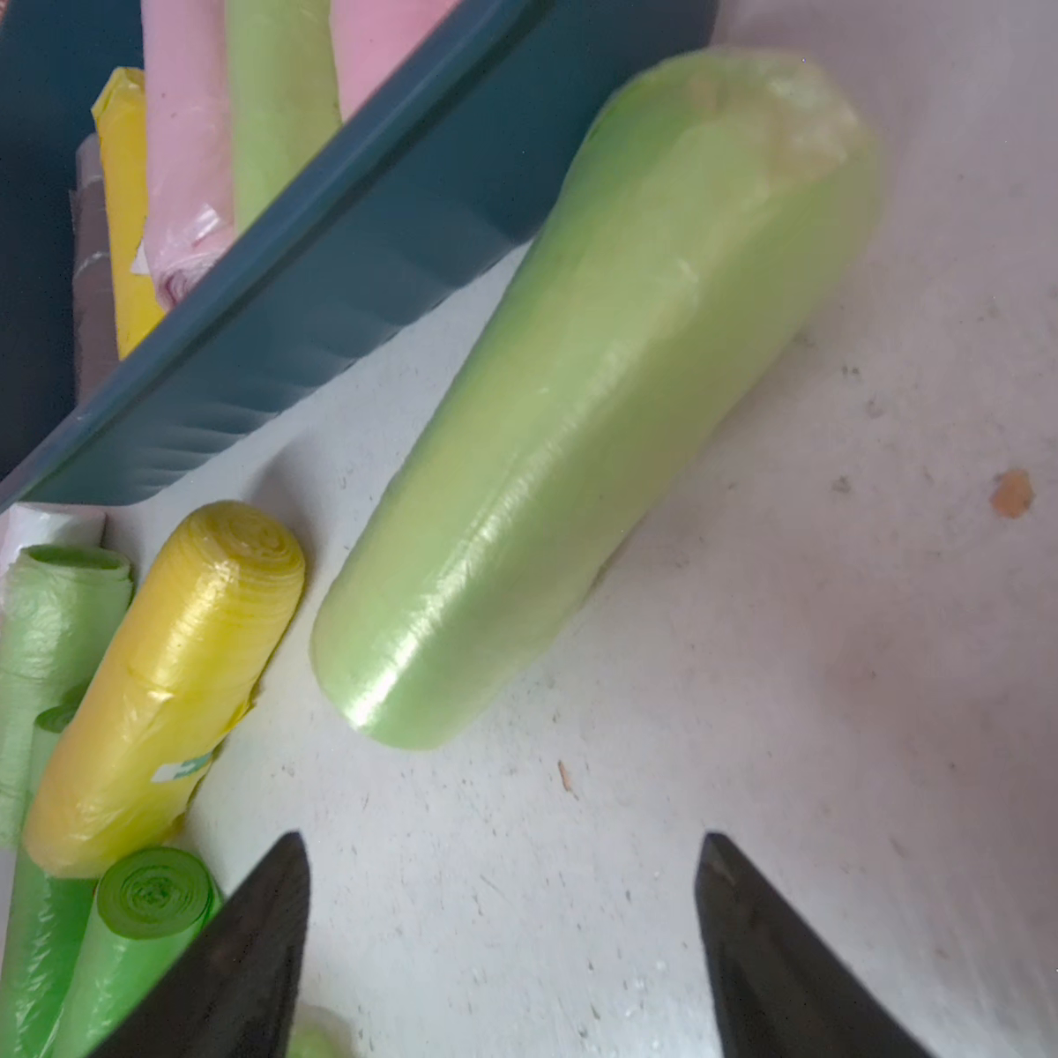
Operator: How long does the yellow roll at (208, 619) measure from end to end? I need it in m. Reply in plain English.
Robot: Based on the photo, the length of the yellow roll at (208, 619) is estimated at 0.159 m.
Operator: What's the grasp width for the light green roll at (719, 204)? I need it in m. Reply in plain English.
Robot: In reality, the light green roll at (719, 204) is 0.050 m wide.
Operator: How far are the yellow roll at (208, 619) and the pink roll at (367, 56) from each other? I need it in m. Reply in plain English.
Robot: The real-world distance between the yellow roll at (208, 619) and the pink roll at (367, 56) is approximately 0.165 m.
